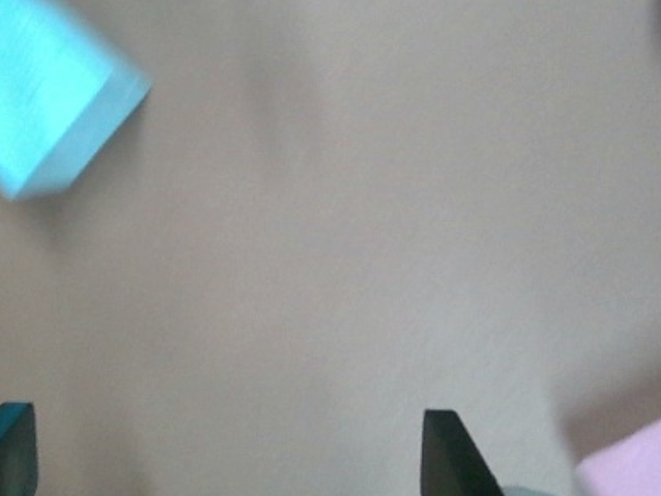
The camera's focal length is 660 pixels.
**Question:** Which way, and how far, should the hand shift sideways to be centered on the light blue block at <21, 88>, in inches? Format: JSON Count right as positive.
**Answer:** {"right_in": -3.3}

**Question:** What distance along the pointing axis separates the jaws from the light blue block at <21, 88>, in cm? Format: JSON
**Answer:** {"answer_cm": 8.9}

